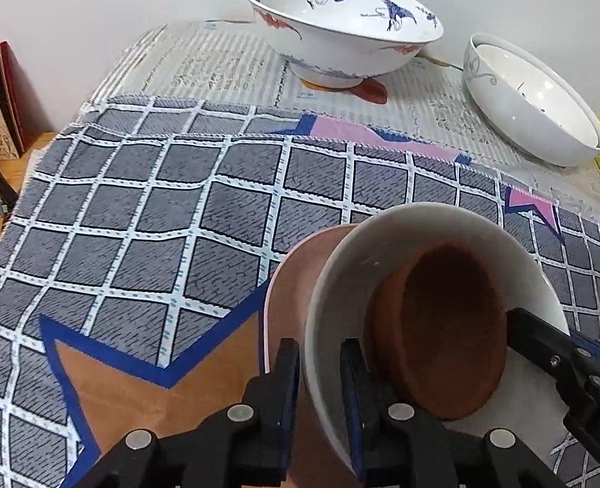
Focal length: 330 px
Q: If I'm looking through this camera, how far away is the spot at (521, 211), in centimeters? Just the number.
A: 23.8
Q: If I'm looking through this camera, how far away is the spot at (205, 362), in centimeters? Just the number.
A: 14.5
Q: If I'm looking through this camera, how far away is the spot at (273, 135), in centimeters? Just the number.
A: 22.3
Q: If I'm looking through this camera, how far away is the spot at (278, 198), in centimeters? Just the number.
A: 19.5
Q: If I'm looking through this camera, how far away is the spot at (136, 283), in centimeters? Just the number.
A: 15.5
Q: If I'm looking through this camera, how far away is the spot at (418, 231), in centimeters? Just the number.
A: 12.0
